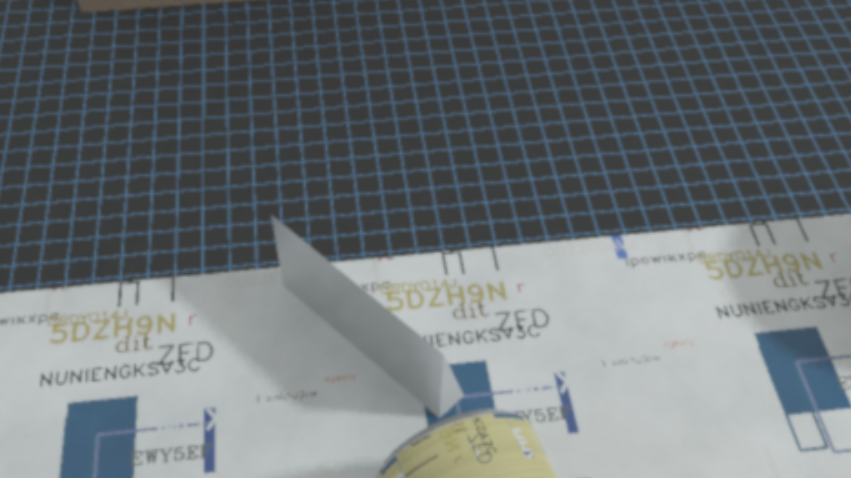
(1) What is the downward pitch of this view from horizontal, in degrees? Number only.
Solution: 51
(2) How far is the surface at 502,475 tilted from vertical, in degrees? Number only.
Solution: 78
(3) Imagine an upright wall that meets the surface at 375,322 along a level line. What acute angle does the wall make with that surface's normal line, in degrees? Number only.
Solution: 90
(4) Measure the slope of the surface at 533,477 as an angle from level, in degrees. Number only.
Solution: 33
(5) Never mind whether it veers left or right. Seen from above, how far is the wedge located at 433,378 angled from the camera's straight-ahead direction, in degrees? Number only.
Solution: 48
